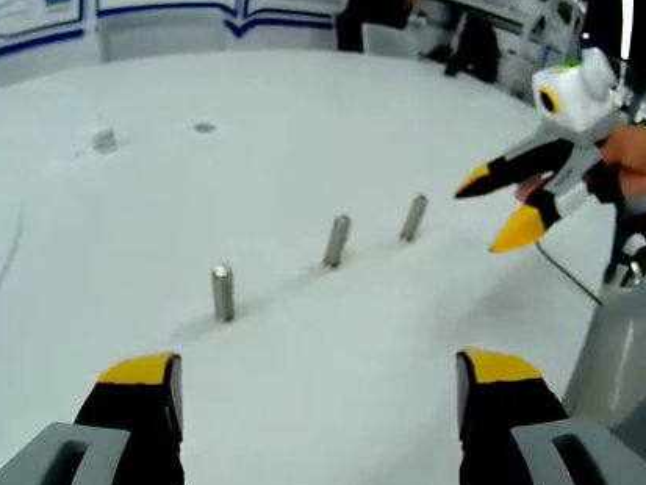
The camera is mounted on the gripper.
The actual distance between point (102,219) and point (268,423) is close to 26.6 cm.
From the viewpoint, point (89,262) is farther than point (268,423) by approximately 5.7 cm.
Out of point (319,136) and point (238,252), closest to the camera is point (238,252).
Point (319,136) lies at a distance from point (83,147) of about 38.9 cm.
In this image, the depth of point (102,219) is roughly 30.2 cm.
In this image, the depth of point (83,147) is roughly 38.9 cm.
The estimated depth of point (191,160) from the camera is 41.6 cm.
